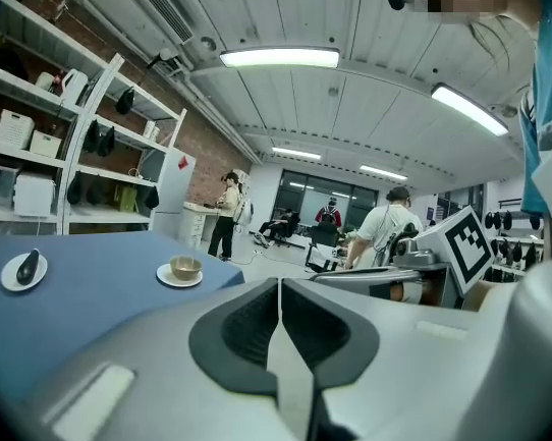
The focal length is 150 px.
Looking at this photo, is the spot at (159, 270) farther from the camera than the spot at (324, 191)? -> no
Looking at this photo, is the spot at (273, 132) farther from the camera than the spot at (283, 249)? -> no
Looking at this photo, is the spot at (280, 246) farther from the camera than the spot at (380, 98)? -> yes
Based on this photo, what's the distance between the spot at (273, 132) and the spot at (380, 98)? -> 2.3 metres
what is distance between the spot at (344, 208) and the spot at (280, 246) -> 2.3 metres
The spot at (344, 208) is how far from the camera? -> 4.4 metres
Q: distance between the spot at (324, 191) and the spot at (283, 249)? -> 2.1 metres
